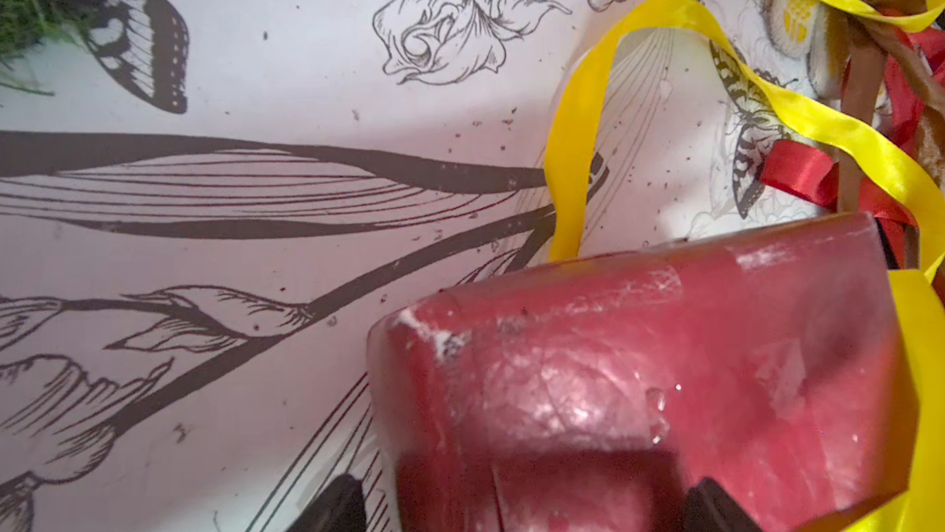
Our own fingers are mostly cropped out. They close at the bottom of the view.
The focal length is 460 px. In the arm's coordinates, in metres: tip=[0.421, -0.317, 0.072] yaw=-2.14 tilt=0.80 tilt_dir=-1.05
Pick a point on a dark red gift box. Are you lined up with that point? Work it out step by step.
Dark red gift box: at (578, 385)
Going straight down, the gripper lands at: (526, 503)
Offset right in the image ≈ 0.002 m
Offset up in the image ≈ 0.024 m
Image right, in the arm's axes = (cos(yaw), sin(yaw)) = (cos(-2.14), sin(-2.14)) = (-0.539, -0.842)
Image up, in the arm's axes = (-sin(yaw), cos(yaw)) = (0.842, -0.539)
Move = offset right × image right + offset up × image up = 0.002 × (-0.539, -0.842) + 0.024 × (0.842, -0.539) = (0.019, -0.015) m
Target = tip + move = (0.421, -0.317) + (0.019, -0.015) = (0.440, -0.332) m
Length of the move = √(0.019² + (-0.015)²) = 0.024 m
Lined up (within 0.02 m)? 0.024 ≥ 0.02, so no
